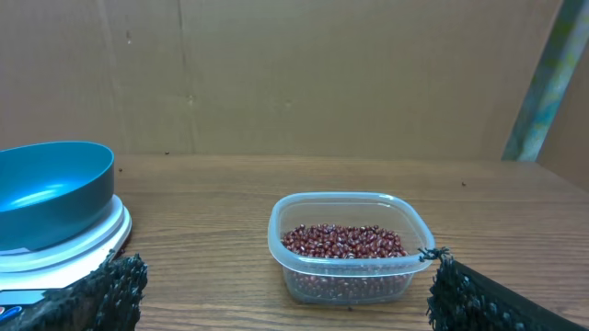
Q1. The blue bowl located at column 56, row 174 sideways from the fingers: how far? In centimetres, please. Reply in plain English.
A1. The side-to-side move that centers the gripper on the blue bowl located at column 56, row 174 is 31.6 cm to the left.

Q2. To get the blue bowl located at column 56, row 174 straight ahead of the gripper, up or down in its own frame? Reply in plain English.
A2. In the end effector's frame, pointing straight at the blue bowl located at column 56, row 174 requires the gripper to move down.

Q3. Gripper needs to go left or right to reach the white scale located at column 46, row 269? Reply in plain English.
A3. Relative to the gripper, the white scale located at column 46, row 269 is on the left.

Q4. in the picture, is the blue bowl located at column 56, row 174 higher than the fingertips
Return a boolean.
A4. True.

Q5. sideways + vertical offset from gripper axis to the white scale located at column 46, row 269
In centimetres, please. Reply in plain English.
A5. In gripper coordinates, pointing the fingers straight at the white scale located at column 46, row 269 calls for a shift of 24.9 cm to the left and 15.1 cm down.

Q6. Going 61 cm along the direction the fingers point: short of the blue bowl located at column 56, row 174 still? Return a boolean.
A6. false

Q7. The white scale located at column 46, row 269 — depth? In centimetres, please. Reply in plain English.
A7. The distance from the camera to the white scale located at column 46, row 269 is 29.9 cm.

